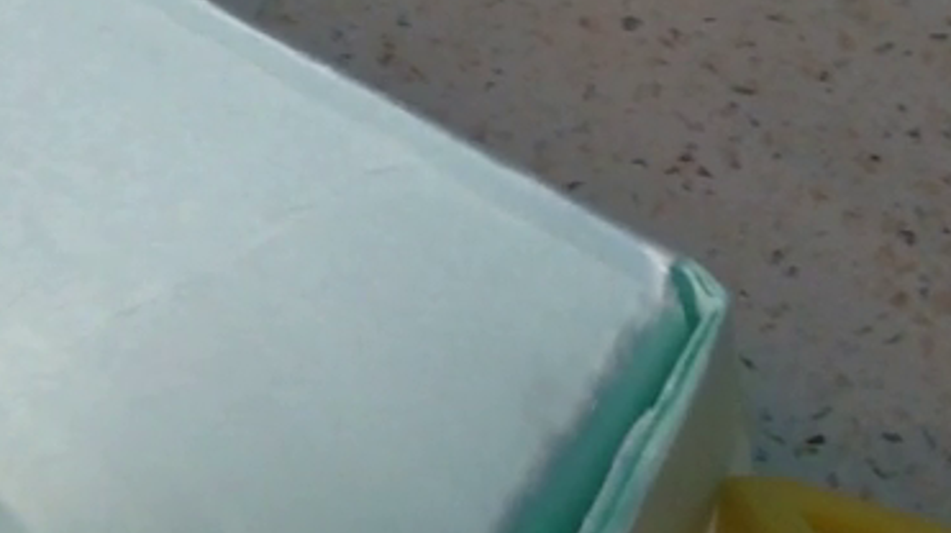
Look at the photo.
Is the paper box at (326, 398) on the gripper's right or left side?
Should be left.
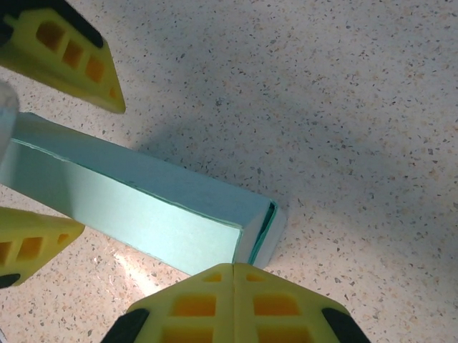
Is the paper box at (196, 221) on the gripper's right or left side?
Should be left.
